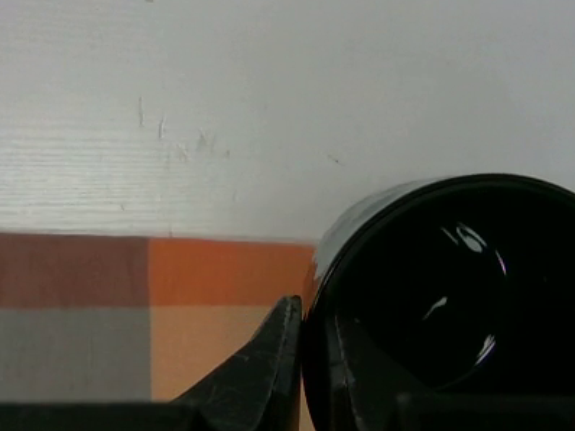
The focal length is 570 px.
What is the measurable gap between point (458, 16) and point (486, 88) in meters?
0.041

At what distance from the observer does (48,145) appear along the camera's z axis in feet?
0.916

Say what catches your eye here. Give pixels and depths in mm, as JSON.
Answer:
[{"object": "glossy black cup", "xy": [491, 275], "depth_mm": 199}, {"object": "plaid cloth", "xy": [45, 303], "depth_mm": 278}]

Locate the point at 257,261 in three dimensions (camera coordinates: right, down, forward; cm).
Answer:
(-1.5, 2.3, 28.7)

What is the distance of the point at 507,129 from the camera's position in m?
0.303

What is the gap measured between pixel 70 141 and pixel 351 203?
0.142m

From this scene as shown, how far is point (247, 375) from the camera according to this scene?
90 millimetres

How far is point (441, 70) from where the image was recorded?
0.299 meters

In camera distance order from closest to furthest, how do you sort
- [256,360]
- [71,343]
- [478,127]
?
1. [256,360]
2. [71,343]
3. [478,127]

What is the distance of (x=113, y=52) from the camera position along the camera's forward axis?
0.925ft

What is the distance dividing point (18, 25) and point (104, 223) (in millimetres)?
103

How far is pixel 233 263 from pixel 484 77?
166 mm

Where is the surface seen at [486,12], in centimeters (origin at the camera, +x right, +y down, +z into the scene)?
(10.6, -10.9, 30.1)

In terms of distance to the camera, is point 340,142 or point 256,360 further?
point 340,142

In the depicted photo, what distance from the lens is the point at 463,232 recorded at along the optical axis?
20.0 cm

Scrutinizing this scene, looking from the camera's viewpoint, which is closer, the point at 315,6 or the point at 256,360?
the point at 256,360

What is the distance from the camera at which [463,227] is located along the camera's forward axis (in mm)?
200

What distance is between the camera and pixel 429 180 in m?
0.296
